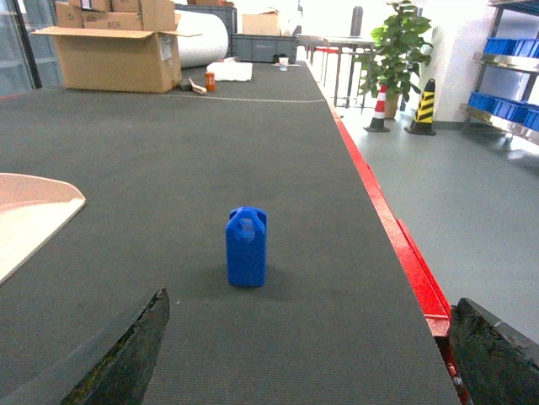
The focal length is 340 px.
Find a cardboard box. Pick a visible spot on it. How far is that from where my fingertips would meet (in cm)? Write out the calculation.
Where the fingertips would meet: at (306, 285), depth ≈ 10.1 cm
Cardboard box: at (96, 20), depth ≈ 140.0 cm
Ahead = object depth - fingertip depth = 140.0 - 10.1 = 129.9 cm
Right of the fingertips ≈ -76.2 cm
Down from the fingertips ≈ -80.9 cm
Straight-line distance = sqrt(ahead^2 + right^2 + down^2) = sqrt(129.9^2 + (-76.2)^2 + (-80.9)^2) = 171.0 cm
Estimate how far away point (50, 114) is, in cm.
112.3
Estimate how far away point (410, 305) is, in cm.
39.3
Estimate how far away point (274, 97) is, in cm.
151.2
